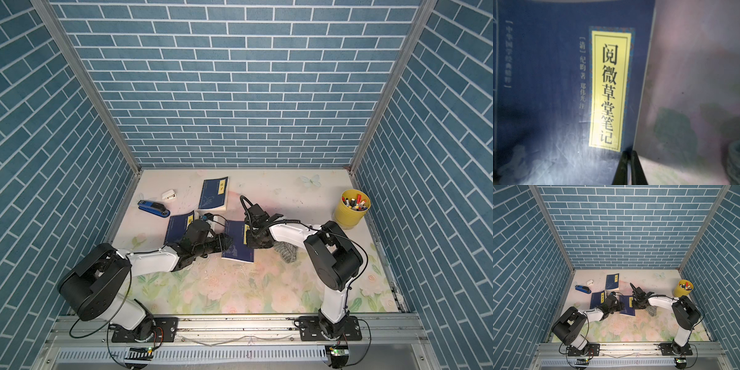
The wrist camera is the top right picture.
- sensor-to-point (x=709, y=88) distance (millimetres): 71
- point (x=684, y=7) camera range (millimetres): 67
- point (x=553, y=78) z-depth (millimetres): 90
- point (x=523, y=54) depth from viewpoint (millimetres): 91
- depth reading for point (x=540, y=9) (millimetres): 80
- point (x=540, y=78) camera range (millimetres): 92
